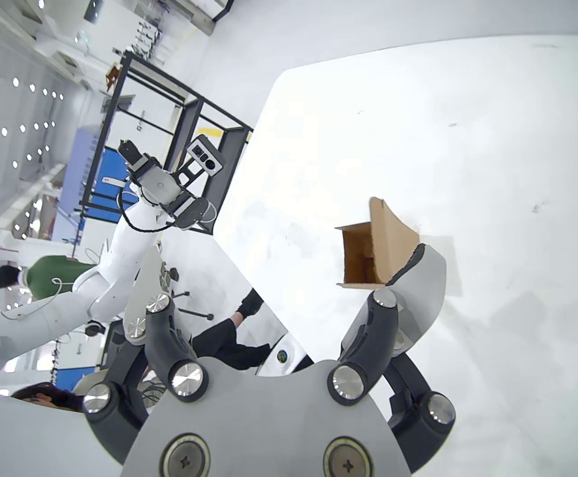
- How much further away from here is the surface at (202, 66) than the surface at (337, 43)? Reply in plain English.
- by 1.73 meters
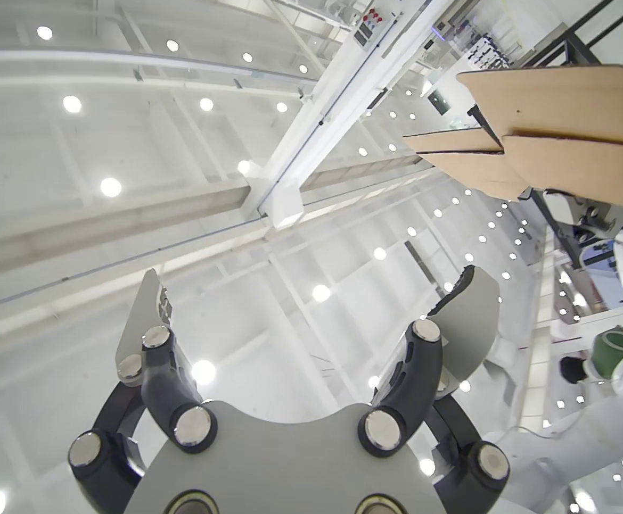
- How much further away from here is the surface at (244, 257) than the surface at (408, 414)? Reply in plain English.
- by 3.47 meters
